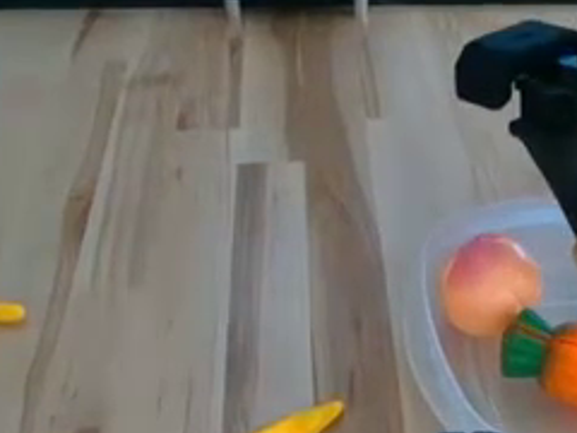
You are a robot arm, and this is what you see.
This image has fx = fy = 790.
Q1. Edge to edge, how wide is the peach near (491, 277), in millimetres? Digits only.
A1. 51

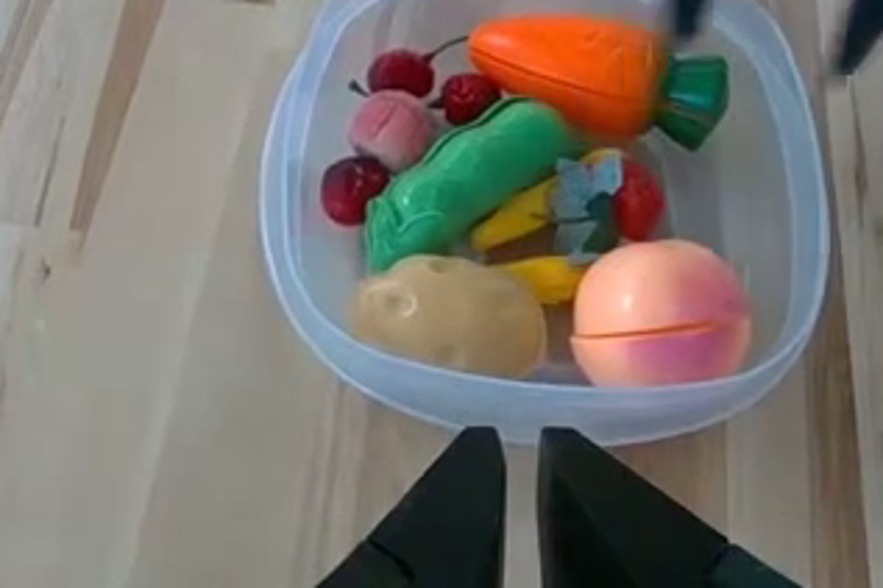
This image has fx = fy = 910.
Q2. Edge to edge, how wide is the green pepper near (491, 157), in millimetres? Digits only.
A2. 29

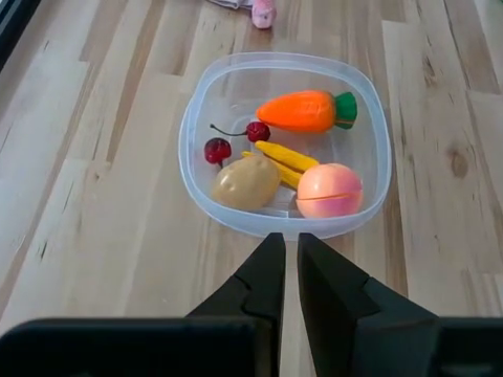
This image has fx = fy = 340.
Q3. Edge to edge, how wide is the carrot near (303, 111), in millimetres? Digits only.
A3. 36

